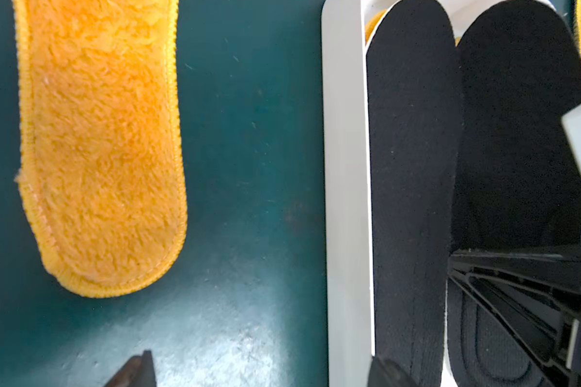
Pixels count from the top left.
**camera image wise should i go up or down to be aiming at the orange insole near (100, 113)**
up

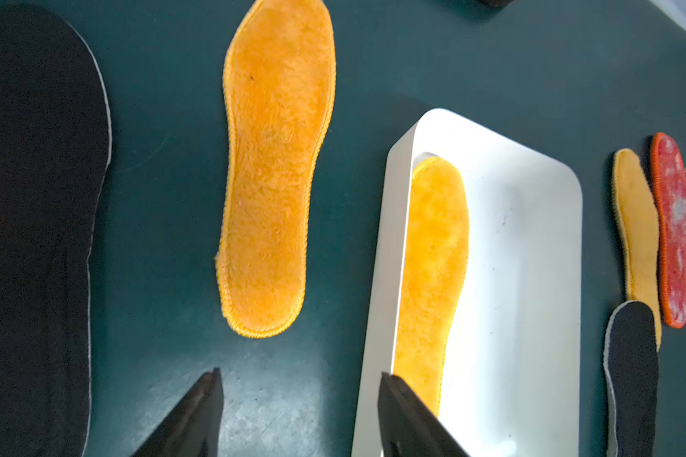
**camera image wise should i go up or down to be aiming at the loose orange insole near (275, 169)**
up

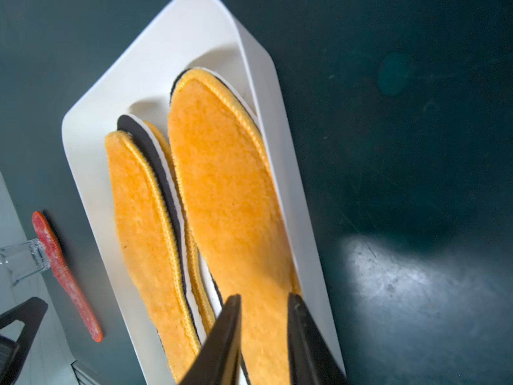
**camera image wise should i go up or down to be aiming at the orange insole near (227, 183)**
up

